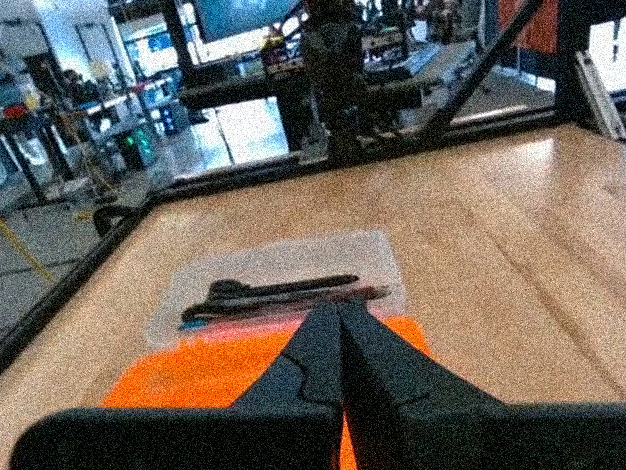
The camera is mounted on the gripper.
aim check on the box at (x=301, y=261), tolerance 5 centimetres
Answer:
No.
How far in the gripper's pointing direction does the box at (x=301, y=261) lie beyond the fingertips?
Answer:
~31.2 centimetres.
